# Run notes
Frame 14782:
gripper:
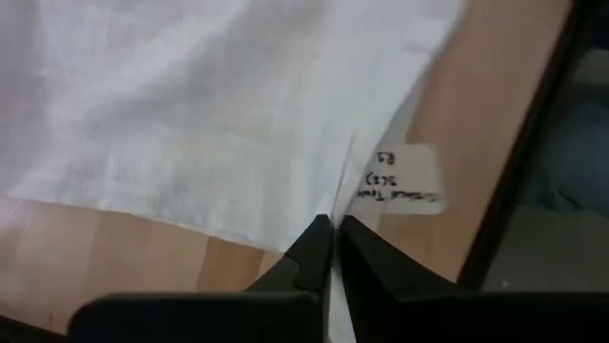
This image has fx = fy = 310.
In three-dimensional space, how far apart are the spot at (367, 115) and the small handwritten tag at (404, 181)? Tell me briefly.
About 0.06 metres.
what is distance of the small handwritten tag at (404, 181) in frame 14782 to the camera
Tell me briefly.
0.23 metres.
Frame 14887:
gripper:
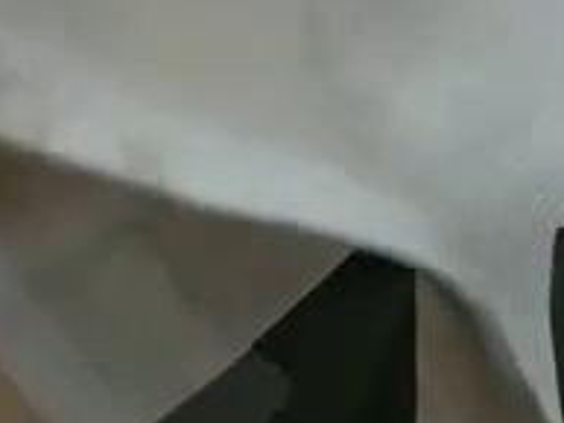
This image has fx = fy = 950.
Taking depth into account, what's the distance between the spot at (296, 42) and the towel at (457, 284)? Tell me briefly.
It's about 0.05 metres.
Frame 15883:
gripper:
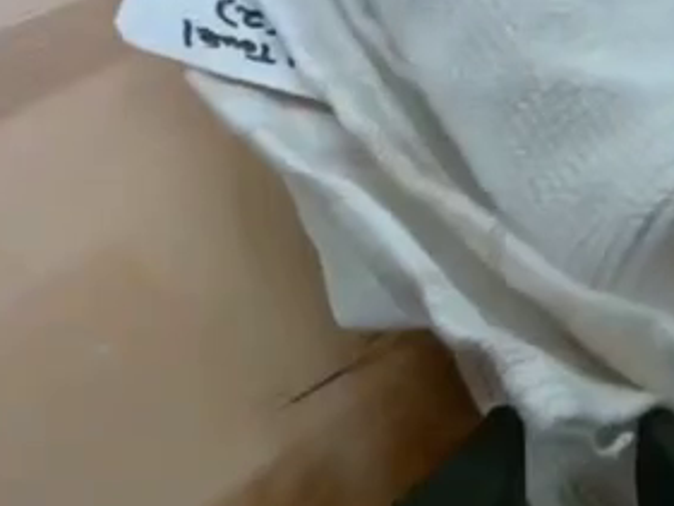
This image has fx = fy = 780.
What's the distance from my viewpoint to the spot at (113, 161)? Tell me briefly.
I'd estimate 0.15 metres.
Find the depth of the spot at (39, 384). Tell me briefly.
0.13 metres, roughly.
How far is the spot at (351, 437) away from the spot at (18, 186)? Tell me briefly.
It's about 0.07 metres.
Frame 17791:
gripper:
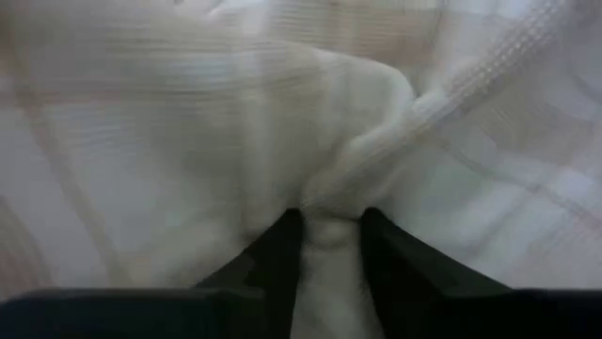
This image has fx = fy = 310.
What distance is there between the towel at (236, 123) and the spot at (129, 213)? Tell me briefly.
I'd say 0.05 metres.
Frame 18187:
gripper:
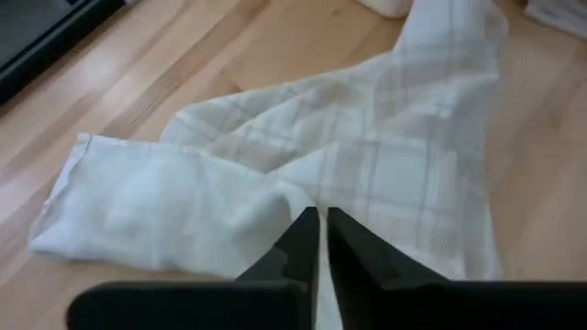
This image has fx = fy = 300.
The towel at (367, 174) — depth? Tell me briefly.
The towel at (367, 174) sits about 0.22 metres away.
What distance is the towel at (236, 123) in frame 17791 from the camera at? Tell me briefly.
Its depth is about 0.10 metres.
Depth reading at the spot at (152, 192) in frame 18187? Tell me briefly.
About 0.27 metres.
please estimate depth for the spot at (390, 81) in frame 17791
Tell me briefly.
About 0.10 metres from the camera.
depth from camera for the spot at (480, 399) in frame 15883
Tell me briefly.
0.12 metres from the camera.
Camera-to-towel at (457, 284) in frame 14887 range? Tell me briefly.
Roughly 0.15 metres.
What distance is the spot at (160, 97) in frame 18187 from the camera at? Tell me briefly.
Close to 0.30 metres.
